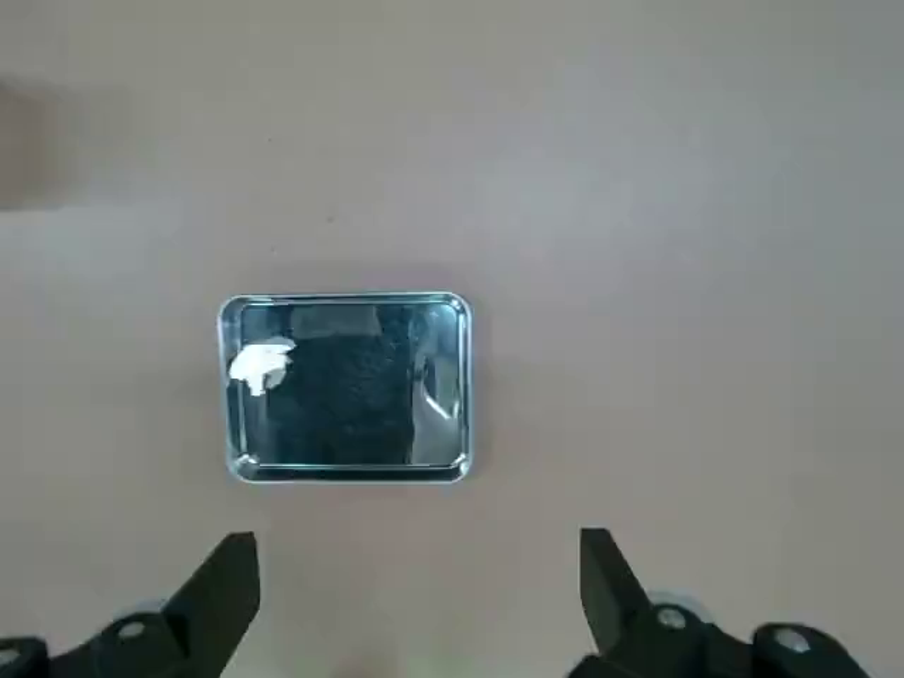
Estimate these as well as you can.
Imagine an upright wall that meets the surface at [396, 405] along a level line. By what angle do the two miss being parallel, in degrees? roughly 90 deg
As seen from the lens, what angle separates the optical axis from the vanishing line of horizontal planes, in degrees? roughly 83 deg
